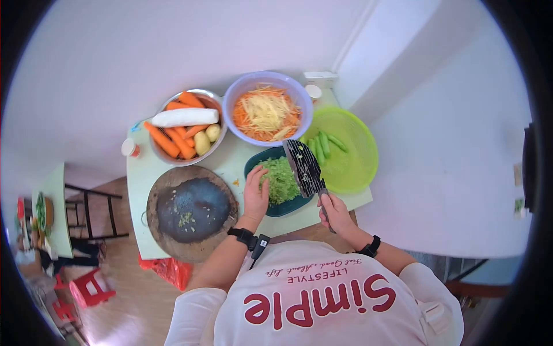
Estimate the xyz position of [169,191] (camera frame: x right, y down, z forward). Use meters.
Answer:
(-0.339, 0.084, 0.546)

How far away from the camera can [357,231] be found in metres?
0.355

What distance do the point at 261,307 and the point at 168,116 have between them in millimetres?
607

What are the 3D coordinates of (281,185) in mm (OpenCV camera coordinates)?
(49, 60, 598)

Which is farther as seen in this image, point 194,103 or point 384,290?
point 194,103

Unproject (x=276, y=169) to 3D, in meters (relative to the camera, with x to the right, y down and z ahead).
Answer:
(0.034, 0.007, 0.601)

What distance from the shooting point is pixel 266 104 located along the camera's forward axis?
22.52 inches

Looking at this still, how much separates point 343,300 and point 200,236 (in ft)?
1.561

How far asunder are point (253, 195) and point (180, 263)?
0.990 meters

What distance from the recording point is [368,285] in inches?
6.98

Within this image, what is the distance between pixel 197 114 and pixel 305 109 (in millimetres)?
379

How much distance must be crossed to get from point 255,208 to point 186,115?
1.252 ft

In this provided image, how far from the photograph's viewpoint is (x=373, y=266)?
0.698 ft

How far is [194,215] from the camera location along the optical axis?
1.759 feet

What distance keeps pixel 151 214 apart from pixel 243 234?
1.224ft

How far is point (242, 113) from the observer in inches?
23.93

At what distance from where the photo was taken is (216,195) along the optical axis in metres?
0.560

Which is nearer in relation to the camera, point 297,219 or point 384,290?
point 384,290

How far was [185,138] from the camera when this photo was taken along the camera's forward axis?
1.815ft

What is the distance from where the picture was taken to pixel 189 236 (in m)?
0.516
